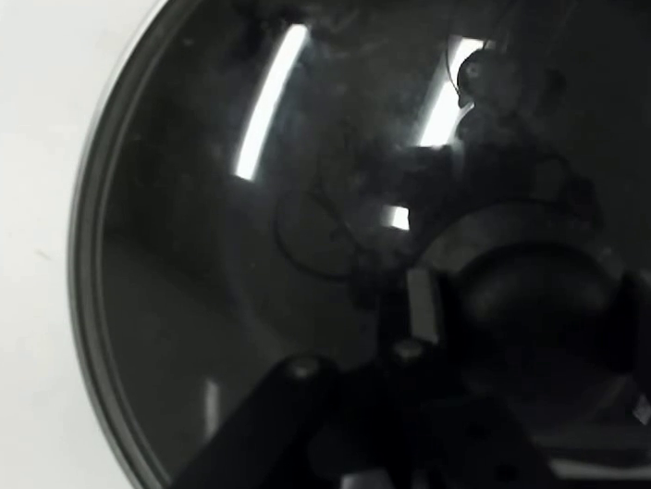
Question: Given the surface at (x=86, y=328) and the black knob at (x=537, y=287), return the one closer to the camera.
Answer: That's the black knob at (x=537, y=287).

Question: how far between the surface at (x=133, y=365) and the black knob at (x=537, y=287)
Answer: ~12.9 cm

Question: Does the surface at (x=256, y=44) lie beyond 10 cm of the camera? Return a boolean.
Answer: true

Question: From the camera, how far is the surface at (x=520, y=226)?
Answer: About 16.0 cm from the camera.

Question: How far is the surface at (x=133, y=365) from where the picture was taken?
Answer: Roughly 21.7 cm from the viewpoint.

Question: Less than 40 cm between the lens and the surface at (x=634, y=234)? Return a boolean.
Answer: true

